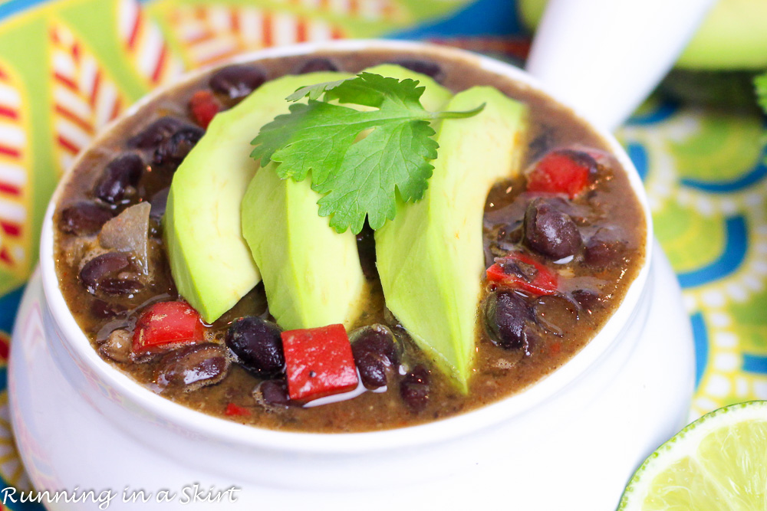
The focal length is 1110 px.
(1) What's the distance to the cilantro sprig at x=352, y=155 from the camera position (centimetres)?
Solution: Around 21.0 cm.
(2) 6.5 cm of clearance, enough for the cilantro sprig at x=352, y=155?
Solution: Yes.
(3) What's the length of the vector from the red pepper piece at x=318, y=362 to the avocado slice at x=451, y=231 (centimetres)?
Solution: Around 3.5 cm.
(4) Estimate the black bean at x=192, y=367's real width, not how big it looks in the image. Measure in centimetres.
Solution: Around 0.8 cm.
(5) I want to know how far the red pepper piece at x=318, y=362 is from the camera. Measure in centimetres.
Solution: Around 19.0 cm.
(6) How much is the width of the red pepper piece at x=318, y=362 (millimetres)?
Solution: Around 12 mm.
